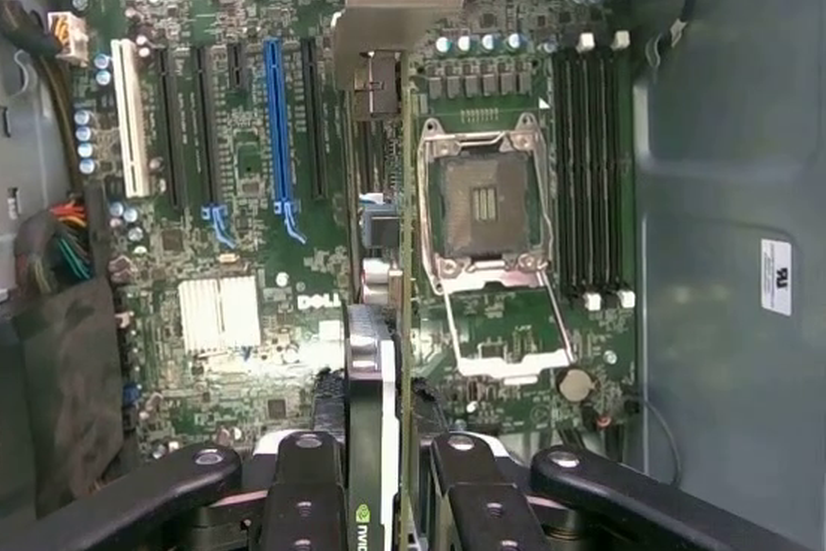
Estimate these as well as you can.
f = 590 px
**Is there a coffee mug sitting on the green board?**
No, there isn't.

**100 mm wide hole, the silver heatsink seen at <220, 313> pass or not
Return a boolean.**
true

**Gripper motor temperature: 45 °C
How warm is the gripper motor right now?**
The gripper motor is at 45 °C.

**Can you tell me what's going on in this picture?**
A gripper is holding an upright NVIDIA card over a green motherboard inside an open computer case.

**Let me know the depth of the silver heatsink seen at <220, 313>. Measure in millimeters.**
342 mm

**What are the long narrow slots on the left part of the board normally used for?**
They are used for plugging expansion cards into the computer.

